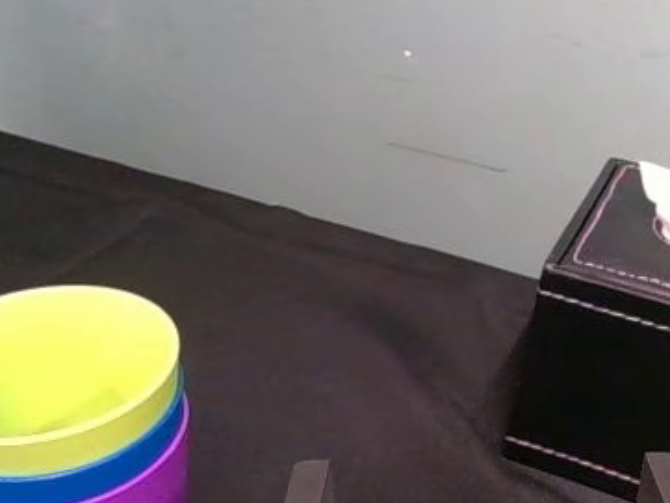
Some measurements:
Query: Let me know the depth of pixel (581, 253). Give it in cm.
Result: It's about 26.4 cm away.
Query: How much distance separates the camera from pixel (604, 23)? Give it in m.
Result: Somewhere near 0.596 m.
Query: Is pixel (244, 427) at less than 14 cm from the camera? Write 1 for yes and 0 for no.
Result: 0
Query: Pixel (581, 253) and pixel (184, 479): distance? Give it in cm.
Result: I'd say 15.9 cm.
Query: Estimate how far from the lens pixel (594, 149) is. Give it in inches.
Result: Pixel (594, 149) sits about 25.2 in away.
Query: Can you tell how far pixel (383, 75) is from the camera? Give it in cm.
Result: It's 71.7 cm away.
